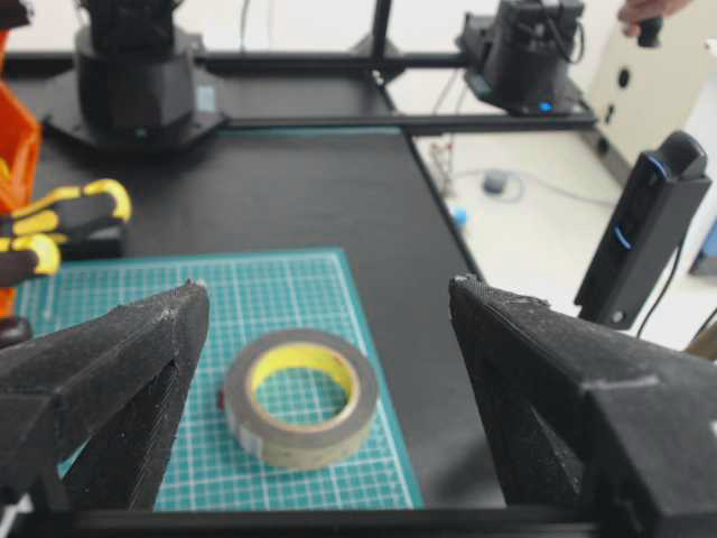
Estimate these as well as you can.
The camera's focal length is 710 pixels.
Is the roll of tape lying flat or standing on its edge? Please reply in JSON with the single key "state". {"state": "lying flat"}
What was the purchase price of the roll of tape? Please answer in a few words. The photo cannot show that.
Guess how far the point seen at (304, 443) is from the lens. Report lengths in centimetres. Answer in JSON. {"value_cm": 50.4}
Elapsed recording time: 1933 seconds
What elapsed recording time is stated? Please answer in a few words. 1933 seconds
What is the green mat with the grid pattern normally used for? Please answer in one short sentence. It is normally used to protect a work surface while cutting materials.
